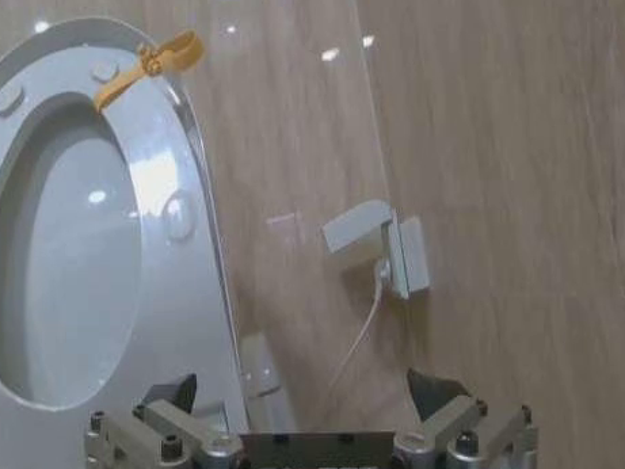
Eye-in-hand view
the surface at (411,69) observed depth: 66.8 centimeters
